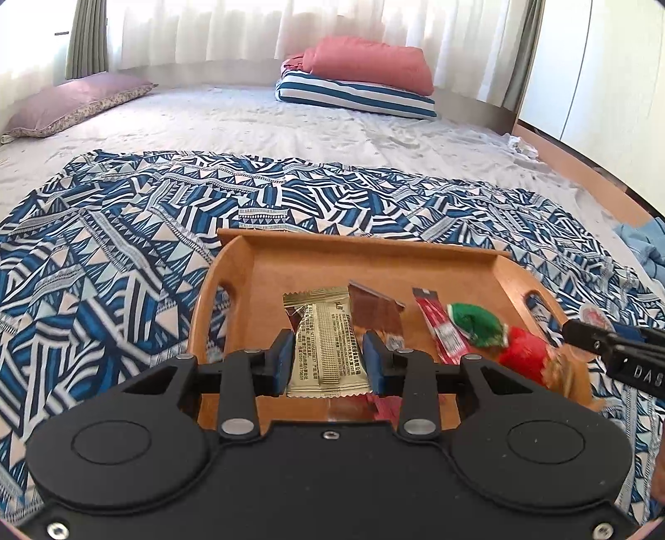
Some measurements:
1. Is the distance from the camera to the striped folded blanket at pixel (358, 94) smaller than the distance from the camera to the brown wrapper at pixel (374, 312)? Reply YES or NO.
NO
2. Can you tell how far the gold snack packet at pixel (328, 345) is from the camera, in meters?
It's roughly 0.149 m from the lens.
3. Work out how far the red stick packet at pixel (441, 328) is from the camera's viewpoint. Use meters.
Maybe 0.253 m.
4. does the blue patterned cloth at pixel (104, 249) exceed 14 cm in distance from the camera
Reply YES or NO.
YES
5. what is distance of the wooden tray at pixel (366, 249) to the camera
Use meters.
Looks like 0.339 m.
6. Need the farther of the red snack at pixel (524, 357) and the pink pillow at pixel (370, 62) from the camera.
Farther: the pink pillow
